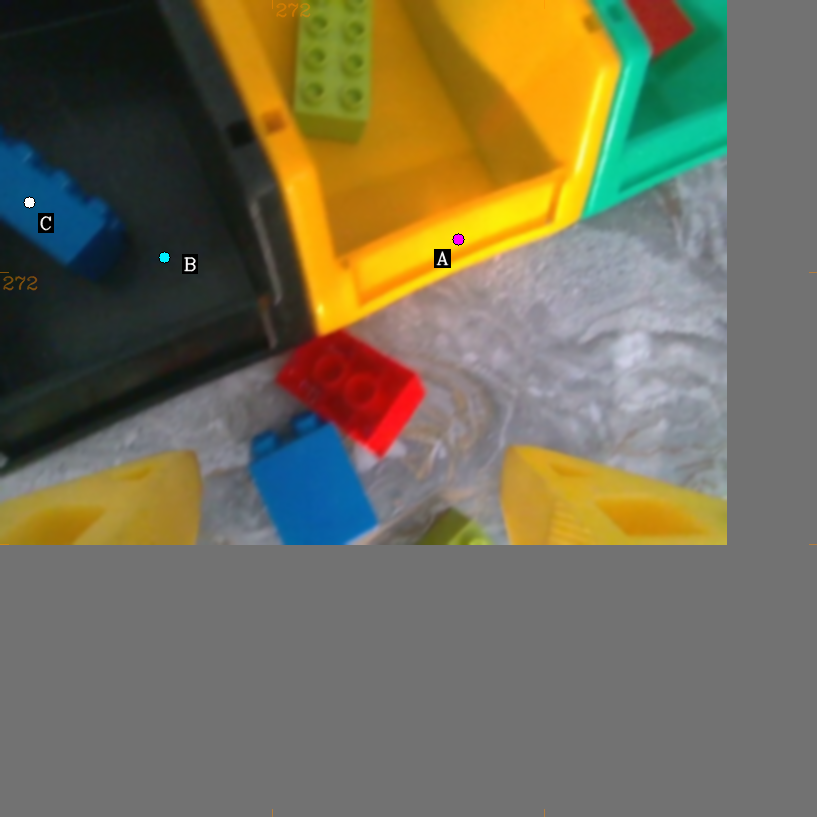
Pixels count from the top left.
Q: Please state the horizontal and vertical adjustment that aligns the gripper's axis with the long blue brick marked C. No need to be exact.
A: Left: 0.11 meters, then up: 0.03 meters.
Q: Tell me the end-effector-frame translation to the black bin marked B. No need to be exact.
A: Left: 0.07 meters, then up: 0.00 meters, then forward: 0.11 meters.
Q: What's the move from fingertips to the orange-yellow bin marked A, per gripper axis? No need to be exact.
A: Right: 0.04 meters, then up: 0.01 meters, then forward: 0.10 meters.
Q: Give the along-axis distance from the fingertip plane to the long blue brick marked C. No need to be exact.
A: 0.09 meters.
